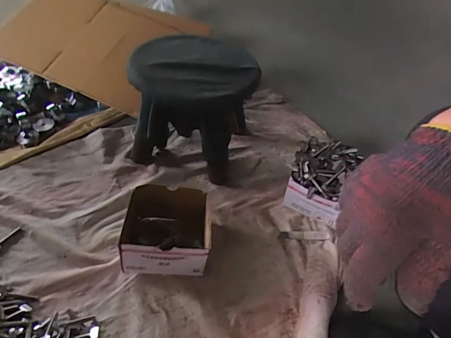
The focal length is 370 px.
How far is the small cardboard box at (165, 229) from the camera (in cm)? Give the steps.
Endpoints: (120, 235), (211, 235)
Actual span ≈ 16.4 cm
Span in the image = 211 - 120 = 91 px
Distance = focal length * actual span / span in the image = 370 * 16.4 / 91 = 66.7 cm
